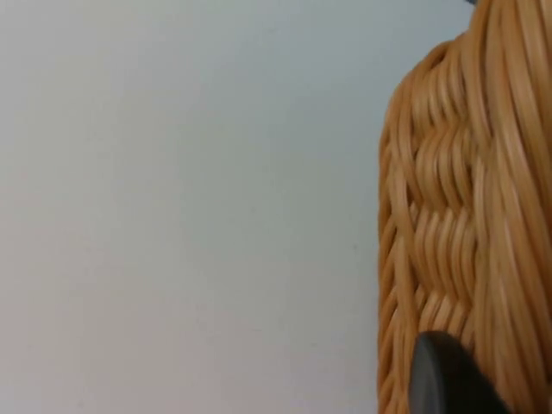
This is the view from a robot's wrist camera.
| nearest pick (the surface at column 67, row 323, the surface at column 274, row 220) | surface at column 67, row 323 |
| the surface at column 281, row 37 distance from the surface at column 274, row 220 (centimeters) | 12 |
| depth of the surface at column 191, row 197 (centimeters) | 26 |
